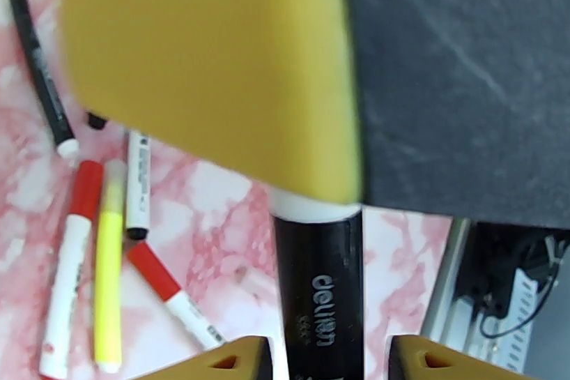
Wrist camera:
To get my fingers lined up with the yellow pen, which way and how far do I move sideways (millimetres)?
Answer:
left: 119
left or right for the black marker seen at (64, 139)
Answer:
left
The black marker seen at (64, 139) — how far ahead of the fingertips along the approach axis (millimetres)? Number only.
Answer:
175
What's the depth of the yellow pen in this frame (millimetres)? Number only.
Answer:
244
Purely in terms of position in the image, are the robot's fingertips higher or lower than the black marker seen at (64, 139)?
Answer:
lower
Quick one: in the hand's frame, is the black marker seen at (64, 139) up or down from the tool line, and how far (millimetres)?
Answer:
down: 46
